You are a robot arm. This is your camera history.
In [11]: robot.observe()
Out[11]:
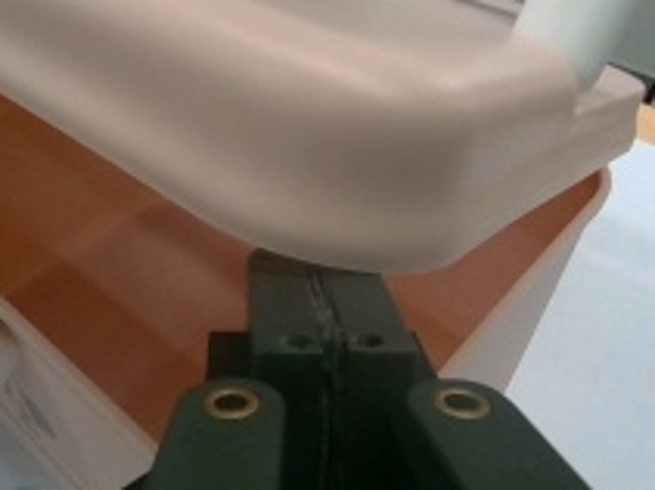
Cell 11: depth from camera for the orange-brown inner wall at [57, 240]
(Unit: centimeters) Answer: 32.1 cm.
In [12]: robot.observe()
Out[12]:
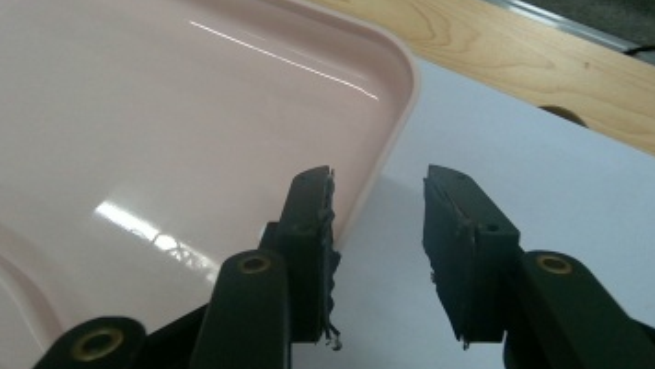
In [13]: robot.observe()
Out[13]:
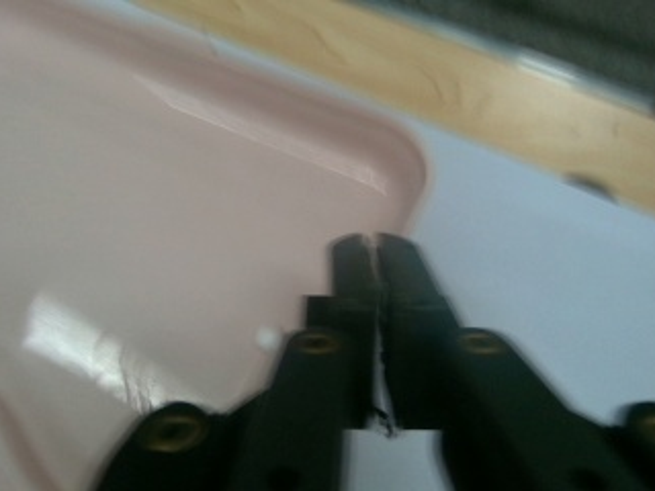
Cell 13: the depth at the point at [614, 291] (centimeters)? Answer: 21.6 cm.
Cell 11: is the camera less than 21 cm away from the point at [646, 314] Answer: No.
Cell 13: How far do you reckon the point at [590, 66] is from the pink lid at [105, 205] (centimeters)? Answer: 116.4 cm.
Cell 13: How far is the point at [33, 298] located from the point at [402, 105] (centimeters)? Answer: 22.9 cm.
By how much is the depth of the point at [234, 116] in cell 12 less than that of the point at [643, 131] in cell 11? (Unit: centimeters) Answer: 33.7 cm.
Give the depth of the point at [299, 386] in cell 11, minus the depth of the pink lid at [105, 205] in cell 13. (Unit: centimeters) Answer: -15.2 cm.
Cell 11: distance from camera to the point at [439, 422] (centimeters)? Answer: 6.8 cm.
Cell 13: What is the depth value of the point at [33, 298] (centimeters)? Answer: 21.1 cm.
